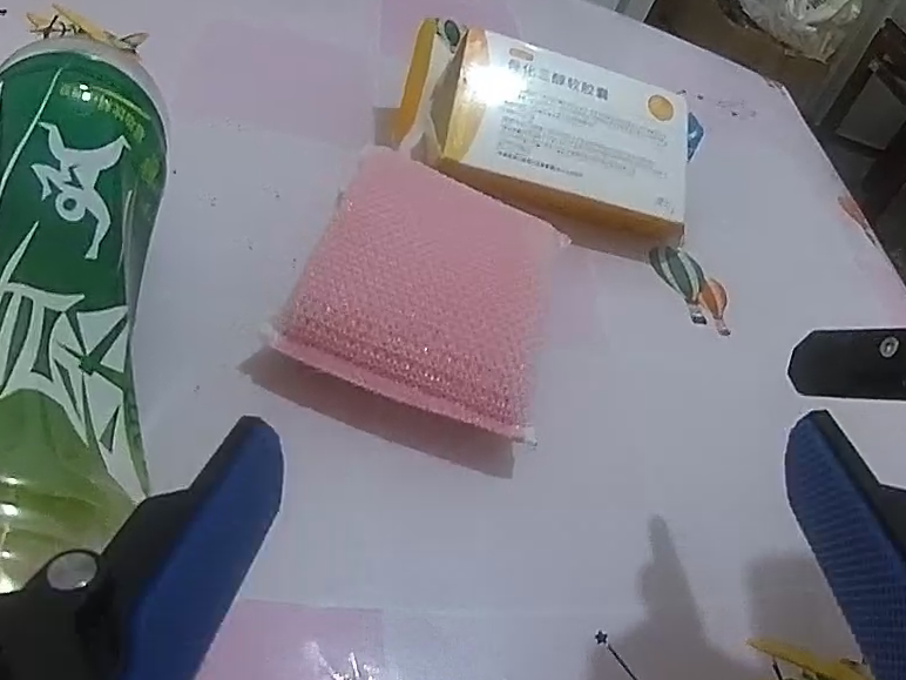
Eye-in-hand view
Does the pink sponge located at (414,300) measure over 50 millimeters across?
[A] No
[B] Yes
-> B
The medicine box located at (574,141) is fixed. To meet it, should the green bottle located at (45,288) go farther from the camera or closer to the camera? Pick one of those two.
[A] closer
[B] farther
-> B
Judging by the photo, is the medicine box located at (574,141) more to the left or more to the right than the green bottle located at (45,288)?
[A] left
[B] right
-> B
